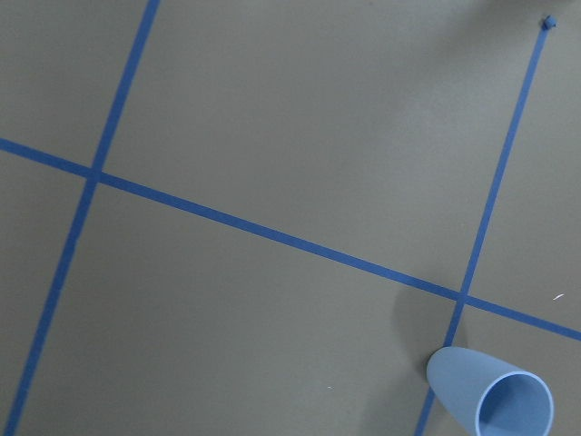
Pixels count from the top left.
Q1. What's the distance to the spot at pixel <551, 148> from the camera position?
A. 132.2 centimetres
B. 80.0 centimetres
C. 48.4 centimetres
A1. C

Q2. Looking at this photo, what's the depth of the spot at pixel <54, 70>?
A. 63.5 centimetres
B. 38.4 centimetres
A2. B

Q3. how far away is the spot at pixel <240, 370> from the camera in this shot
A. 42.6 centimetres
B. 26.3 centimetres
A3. A

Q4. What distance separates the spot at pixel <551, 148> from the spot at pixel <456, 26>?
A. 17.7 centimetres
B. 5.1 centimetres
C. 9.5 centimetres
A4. A

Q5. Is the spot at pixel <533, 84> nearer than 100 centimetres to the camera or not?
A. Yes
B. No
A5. A

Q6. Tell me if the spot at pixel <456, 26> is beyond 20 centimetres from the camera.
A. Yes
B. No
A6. A

